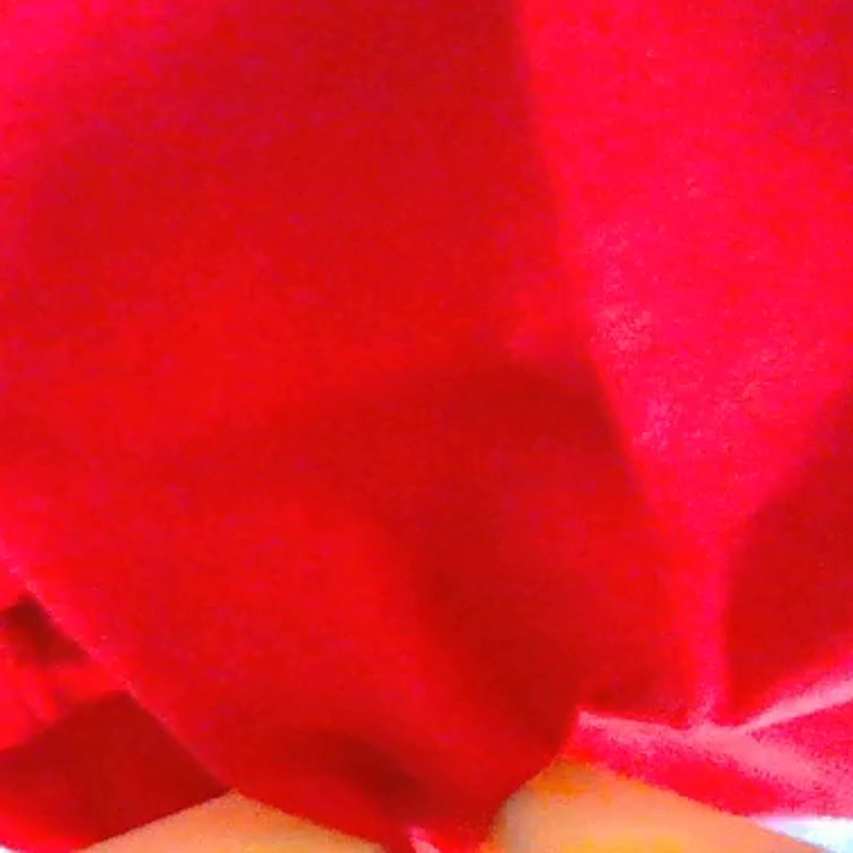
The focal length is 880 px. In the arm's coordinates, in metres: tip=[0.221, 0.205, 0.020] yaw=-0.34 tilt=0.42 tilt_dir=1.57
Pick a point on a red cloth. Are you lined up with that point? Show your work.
Red cloth: pixel (338, 356)
Going straight down, the gripper lands at: (439, 783)
Offset right in the image ≈ -0.010 m
Offset up in the image ≈ 0.045 m
Image right, in the arm's axes = (cos(yaw), sin(yaw)) = (cos(-0.34), sin(-0.34)) = (0.943, -0.333)
Image up, in the arm's axes = (-sin(yaw), cos(yaw)) = (0.333, 0.943)
Move = offset right × image right + offset up × image up = -0.010 × (0.943, -0.333) + 0.045 × (0.333, 0.943) = (0.006, 0.046) m
New position = tip + move = (0.221, 0.205) + (0.006, 0.046) = (0.227, 0.251) m
Length of the move = √(0.006² + 0.046²) = 0.046 m
Lined up (within 0.02 m)? 0.046 ≥ 0.02, so no
